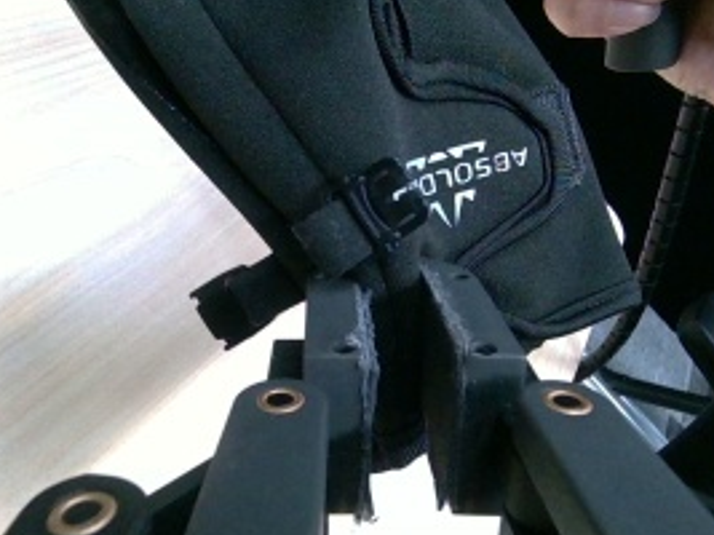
**Question:** Distance from camera to the point at x=276, y=148: does it exceed 5.6 inches? Answer in JSON.
**Answer:** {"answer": false}

**Question:** How much farther into the scene does the point at x=81, y=223 lie than the point at x=661, y=501 (inches)? Answer in JSON.
**Answer:** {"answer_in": 6.8}

**Question:** I want the one farther from the camera, the point at x=434, y=156 or the point at x=89, y=97. Answer in JSON.
**Answer:** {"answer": "point at x=89, y=97"}

**Question:** What's the range from the camera to the point at x=506, y=52 (inches)? Answer in JSON.
**Answer:** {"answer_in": 5.2}

